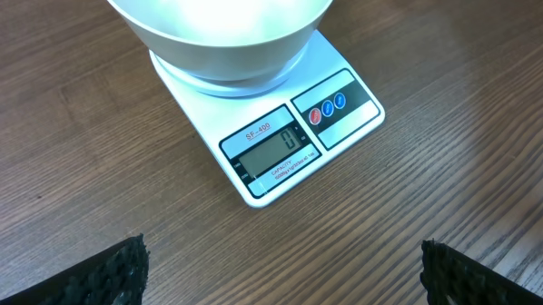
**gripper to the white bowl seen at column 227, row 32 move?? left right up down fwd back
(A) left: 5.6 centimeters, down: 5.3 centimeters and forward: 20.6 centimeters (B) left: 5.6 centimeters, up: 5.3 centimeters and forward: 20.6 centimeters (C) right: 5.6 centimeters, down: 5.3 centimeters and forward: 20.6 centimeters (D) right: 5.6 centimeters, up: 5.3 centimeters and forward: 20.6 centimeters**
B

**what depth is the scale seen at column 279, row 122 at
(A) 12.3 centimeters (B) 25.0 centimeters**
B

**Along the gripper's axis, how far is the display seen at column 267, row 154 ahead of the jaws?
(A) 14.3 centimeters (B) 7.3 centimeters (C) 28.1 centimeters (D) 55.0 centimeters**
A

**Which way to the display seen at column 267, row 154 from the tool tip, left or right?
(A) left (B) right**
A

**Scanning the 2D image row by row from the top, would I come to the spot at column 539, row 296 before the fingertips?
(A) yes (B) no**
B

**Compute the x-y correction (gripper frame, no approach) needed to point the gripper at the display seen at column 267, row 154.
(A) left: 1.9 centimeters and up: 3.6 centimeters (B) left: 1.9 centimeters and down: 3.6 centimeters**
B

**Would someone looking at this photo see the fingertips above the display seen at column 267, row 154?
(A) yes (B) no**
B

